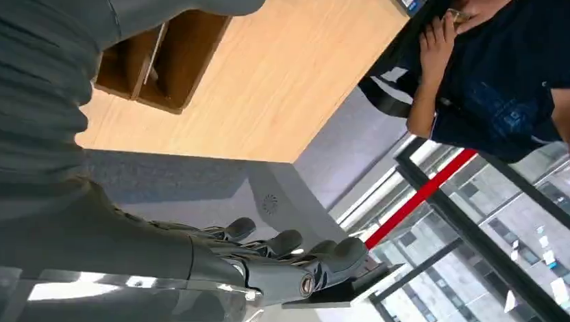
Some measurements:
Q1. Estimate the real-world distance between the spot at (549,61) and the box @ (164,66). In mm, please.
A1. Approximately 876 mm.

Q2. distance from the spot at (480,269) to the spot at (273,86) in mm?
A2. Approximately 3674 mm.

Q3. depth of the spot at (480,269)
In mm, please.
A3. Approximately 3155 mm.

Q4. I need to know: is the box @ (164,66) over 90 mm from the camera?
A4. Yes.

Q5. If I drew a straight line from the spot at (438,50) to the spot at (395,19), how long would it be in mm?
A5. Approximately 382 mm.

Q6. What distance is there between the spot at (303,189) and the spot at (382,135) in mm?
A6. Approximately 1679 mm.

Q7. Distance from camera to the spot at (382,135): does it exceed 2000 mm?
A7. Yes.

